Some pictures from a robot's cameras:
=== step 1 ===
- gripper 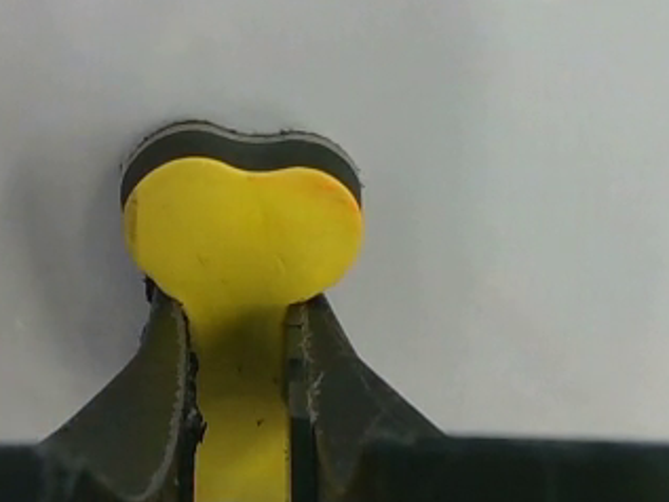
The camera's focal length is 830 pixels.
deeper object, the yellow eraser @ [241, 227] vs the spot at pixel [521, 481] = yellow eraser @ [241, 227]
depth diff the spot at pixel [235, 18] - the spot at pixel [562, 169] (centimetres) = -2.2
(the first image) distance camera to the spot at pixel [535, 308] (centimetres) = 16.9
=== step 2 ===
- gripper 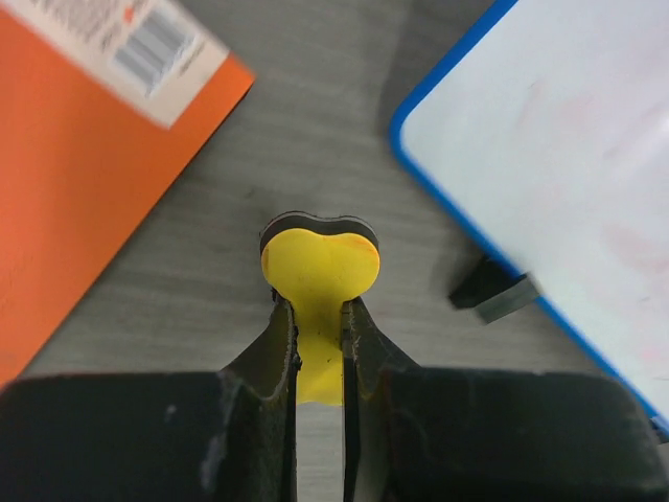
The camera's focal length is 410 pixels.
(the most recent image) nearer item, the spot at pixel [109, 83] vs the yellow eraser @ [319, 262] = yellow eraser @ [319, 262]
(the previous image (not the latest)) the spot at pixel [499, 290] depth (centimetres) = 16.6
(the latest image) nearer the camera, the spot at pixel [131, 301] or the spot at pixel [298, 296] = spot at pixel [298, 296]
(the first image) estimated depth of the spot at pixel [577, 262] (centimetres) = 16.7
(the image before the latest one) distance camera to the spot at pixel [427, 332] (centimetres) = 16.9
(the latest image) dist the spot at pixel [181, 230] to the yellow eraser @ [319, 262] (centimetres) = 8.1
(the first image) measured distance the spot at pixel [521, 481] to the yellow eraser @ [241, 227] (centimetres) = 9.2
